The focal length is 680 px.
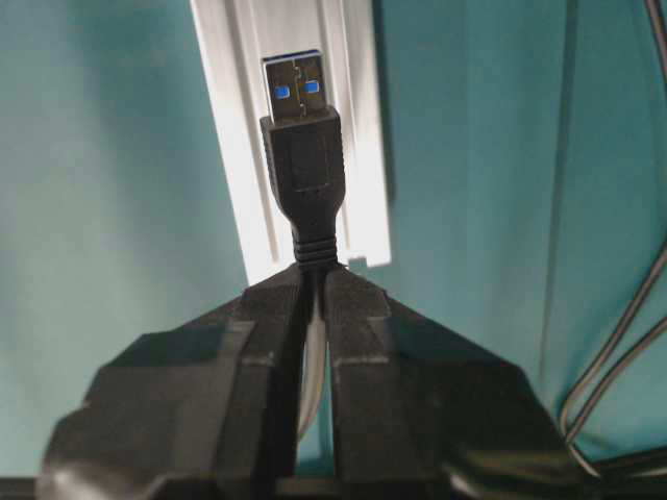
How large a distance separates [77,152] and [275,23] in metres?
0.091

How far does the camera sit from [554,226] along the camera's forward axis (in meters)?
0.325

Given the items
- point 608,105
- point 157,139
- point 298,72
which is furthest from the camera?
point 608,105

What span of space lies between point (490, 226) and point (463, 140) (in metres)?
0.048

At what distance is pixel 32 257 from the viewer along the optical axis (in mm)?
278

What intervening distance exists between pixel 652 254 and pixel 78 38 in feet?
0.941

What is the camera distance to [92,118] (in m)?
0.256

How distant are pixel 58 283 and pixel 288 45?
5.45 inches

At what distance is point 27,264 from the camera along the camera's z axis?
279 millimetres

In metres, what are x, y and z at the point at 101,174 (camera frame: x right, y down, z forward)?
(-0.090, -0.034, 0.267)

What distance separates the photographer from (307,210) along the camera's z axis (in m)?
0.157

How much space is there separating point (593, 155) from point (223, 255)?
17.4cm

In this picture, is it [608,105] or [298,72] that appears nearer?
[298,72]

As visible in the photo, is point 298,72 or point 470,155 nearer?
point 298,72

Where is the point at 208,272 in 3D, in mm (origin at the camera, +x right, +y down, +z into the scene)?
(-53, 6, 298)

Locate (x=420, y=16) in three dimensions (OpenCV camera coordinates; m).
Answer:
(0.035, -0.094, 0.261)

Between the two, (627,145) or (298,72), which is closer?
(298,72)

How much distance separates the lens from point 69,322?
0.296 metres

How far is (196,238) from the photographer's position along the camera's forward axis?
289 mm

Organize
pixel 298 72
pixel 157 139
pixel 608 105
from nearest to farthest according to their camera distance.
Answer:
1. pixel 298 72
2. pixel 157 139
3. pixel 608 105

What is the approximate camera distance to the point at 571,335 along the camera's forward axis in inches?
14.33

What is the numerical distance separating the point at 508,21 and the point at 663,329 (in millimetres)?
202

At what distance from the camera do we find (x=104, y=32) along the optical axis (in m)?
0.243
